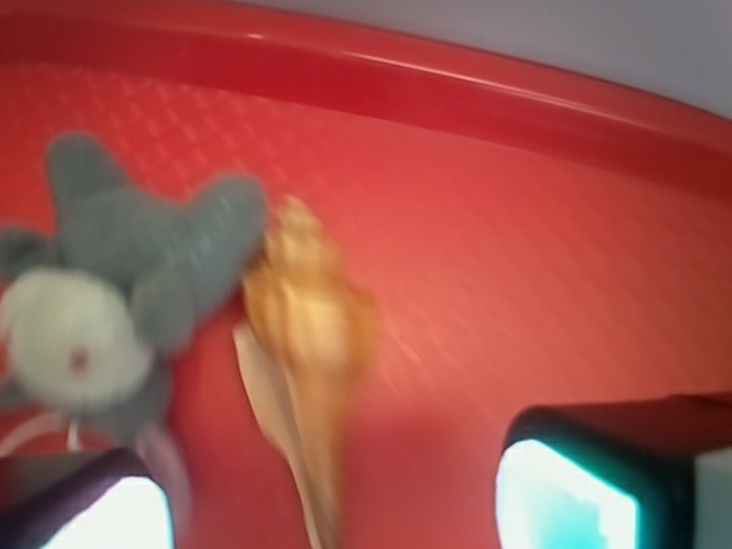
Measured from the camera, the conch shell located at <301, 372> is 9 centimeters away.
The camera is separated from point <32, 155> by 12 centimeters.
The image puts point <8, 321> at a depth of 8 centimeters.
From where the picture was taken, point <202, 510> is about 10 centimeters away.
The camera is separated from point <723, 175> by 14 centimeters.
Relative to the camera, point <531, 291> sits at a depth of 13 centimeters.
In this image, the depth of point <648, 305> is roughly 13 centimeters.
